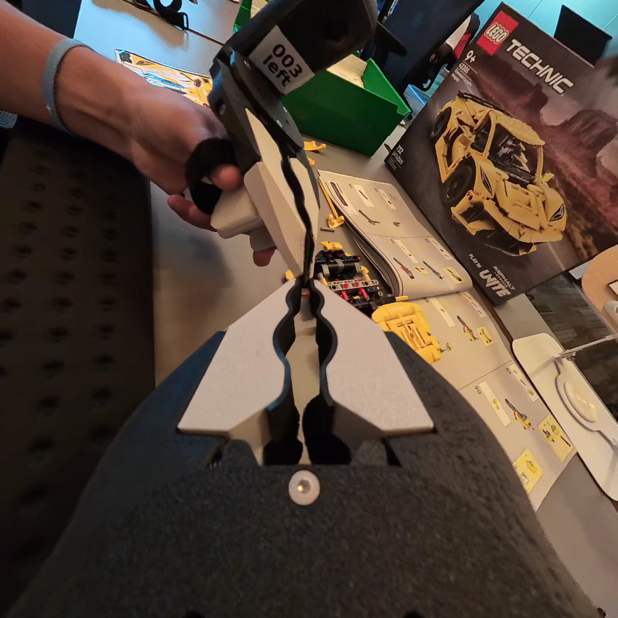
**Determine the distance from the spot at pixel column 15, row 4 to the spot at pixel column 250, row 404. (in m) Number only.**
1.010

**Which lies at a shorter distance from the camera: the spot at pixel column 250, row 404 or the spot at pixel column 374, row 78?**
spot at pixel column 250, row 404

**In terms of distance to the camera, which is greater: the spot at pixel column 234, row 374 or the spot at pixel column 15, row 4?**
spot at pixel column 15, row 4

**How long would a straight line from the spot at pixel column 323, row 119 to the spot at pixel column 374, row 78 be? (in m) Number only.**
0.220

**Find the distance between the spot at pixel column 377, row 227 and the camera. (in m) Number only.**
0.411

**Estimate the distance that separates the spot at pixel column 234, row 374 and the spot at pixel column 56, row 69. (in m) Number only.**
0.277

**Estimate how far from the lens the spot at pixel column 323, row 119 is. (in m) Number only.**
0.467

**Find the depth of the spot at pixel column 56, row 69. (in m) Number only.**
0.190

